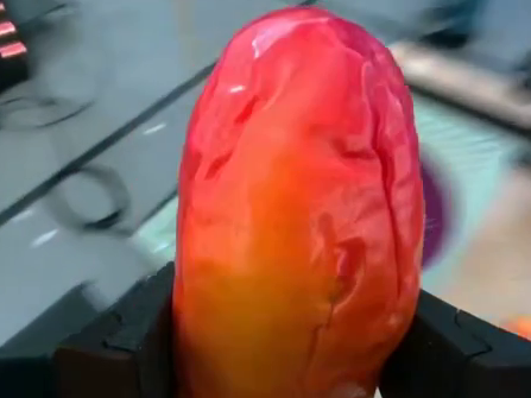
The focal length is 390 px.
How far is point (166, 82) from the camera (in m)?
2.059
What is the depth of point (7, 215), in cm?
156.7
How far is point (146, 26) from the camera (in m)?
2.406
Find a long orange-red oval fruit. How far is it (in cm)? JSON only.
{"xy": [299, 214], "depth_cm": 6.3}
